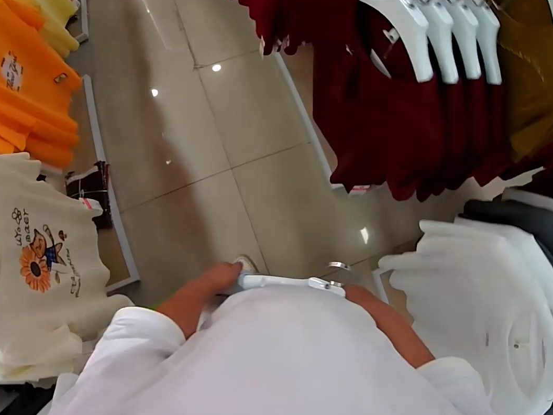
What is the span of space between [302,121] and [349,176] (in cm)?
69.0

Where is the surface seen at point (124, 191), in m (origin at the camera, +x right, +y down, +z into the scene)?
(-0.673, -0.081, 1.324)

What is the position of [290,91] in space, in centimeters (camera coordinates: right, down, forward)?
(6.4, -53.5, 141.3)

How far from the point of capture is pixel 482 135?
44.3 centimetres

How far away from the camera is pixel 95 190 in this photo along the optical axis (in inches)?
49.98

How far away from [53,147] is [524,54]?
3.783ft

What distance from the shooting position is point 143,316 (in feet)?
1.203

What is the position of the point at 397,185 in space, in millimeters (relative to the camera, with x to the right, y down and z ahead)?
(230, -45, 583)

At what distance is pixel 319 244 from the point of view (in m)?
1.407

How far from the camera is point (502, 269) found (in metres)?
0.381

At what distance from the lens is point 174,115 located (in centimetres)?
144.1

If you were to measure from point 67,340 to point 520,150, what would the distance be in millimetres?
908

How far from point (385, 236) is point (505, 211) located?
3.064 ft

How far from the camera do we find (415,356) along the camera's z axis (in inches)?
16.21

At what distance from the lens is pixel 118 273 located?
1.214m

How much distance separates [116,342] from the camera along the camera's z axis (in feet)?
1.093
